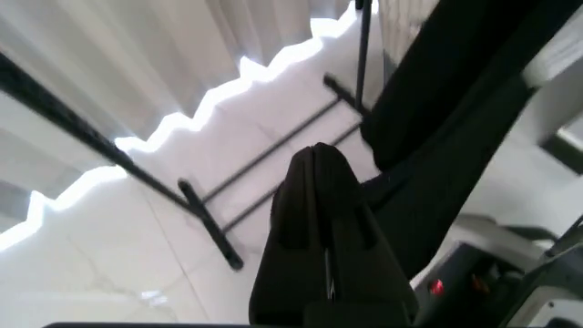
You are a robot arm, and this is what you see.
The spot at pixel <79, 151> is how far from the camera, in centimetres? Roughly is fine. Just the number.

109

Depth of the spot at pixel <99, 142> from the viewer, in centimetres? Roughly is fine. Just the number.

56

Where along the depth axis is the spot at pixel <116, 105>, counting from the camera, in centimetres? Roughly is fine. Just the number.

109

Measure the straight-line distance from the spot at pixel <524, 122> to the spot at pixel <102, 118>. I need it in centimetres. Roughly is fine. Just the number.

155

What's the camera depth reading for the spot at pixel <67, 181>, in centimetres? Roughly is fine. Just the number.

115

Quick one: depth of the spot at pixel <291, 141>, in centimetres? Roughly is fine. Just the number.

117

